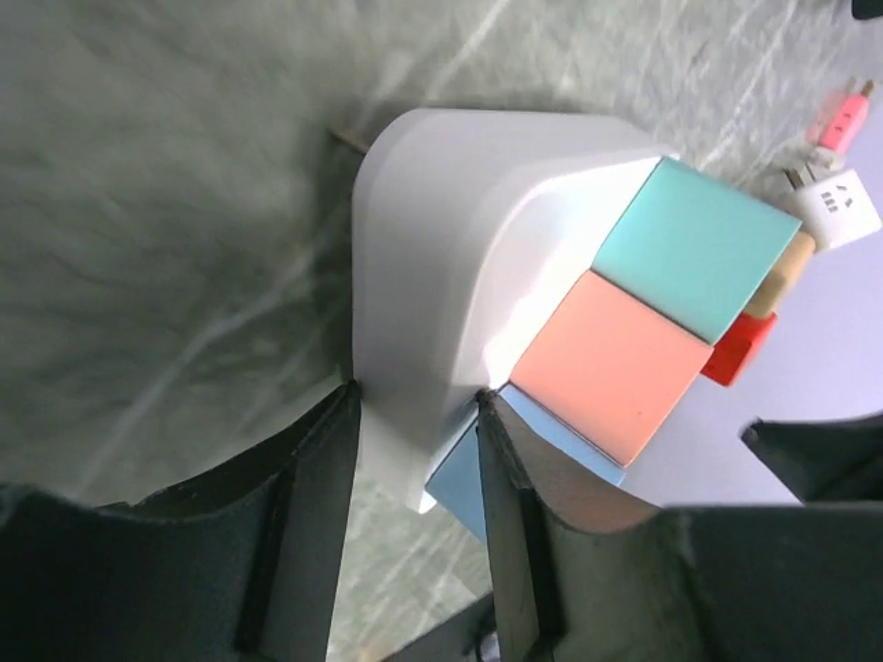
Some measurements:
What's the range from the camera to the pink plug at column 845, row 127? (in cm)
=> Roughly 51.9 centimeters
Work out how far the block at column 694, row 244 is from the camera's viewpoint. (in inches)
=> Roughly 6.0 inches
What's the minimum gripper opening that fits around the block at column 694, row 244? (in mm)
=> Roughly 41 millimeters
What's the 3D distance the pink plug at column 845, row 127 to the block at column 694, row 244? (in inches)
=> Roughly 20.4 inches
